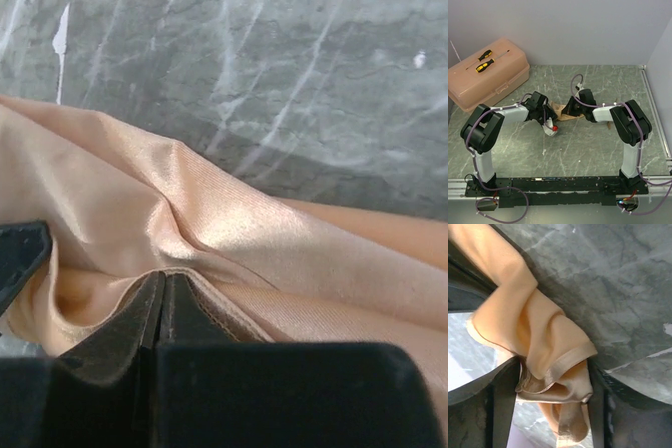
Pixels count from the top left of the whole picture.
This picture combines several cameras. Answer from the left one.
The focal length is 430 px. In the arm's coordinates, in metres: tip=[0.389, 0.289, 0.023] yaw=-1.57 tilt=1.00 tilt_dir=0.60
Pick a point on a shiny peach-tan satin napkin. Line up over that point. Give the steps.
Shiny peach-tan satin napkin: at (134, 206)
Where the gripper would land: (193, 276)
Error right in the picture ≈ -0.011 m
Error up in the picture ≈ 0.026 m
Picture right, in the arm's axes = (cos(yaw), sin(yaw)) = (cos(-1.57), sin(-1.57)) = (0.001, -1.000)
Picture up, in the arm's axes = (-sin(yaw), cos(yaw)) = (1.000, 0.001)
Move = error right × picture right + error up × picture up = -0.011 × (0.001, -1.000) + 0.026 × (1.000, 0.001) = (0.026, 0.011) m
Goal = tip + move = (0.389, 0.289) + (0.026, 0.011) = (0.415, 0.300) m
Distance to move = √(0.026² + 0.011²) = 0.028 m
Lined up already (within 0.02 m)? 0.028 ≥ 0.02, so no
